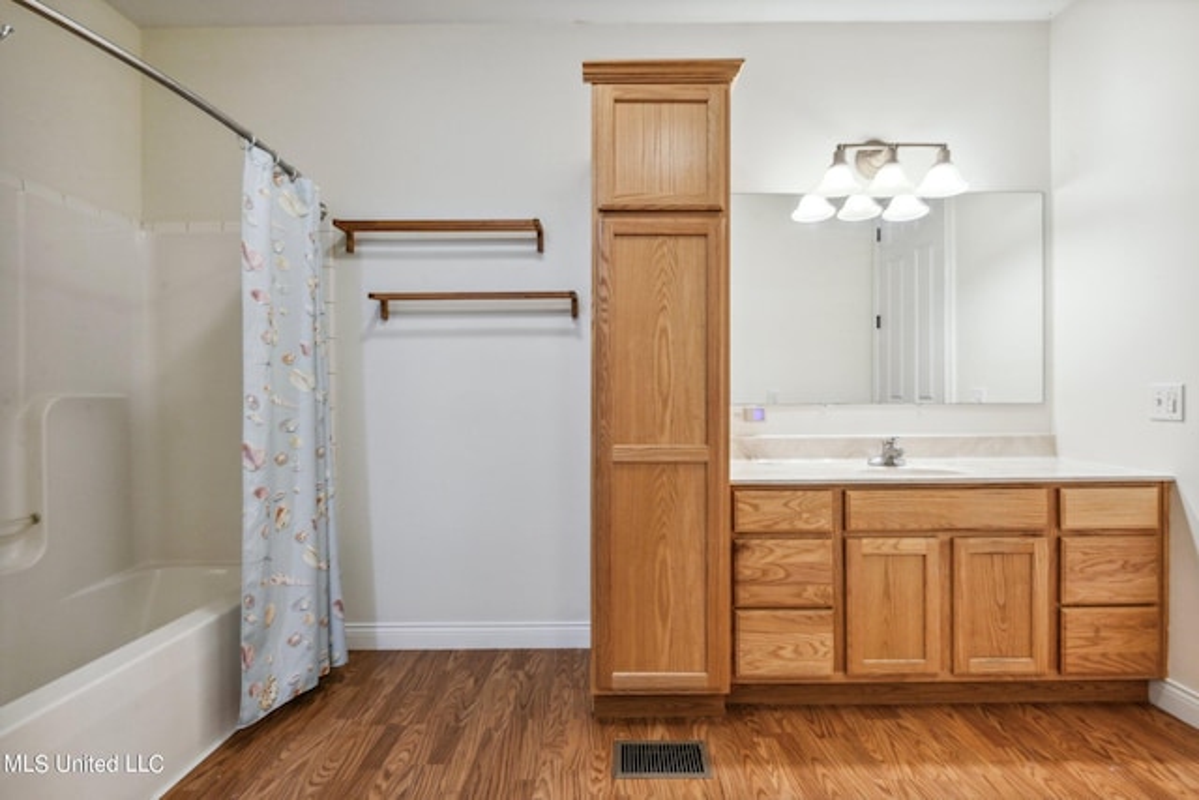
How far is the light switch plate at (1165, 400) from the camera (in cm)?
201.6
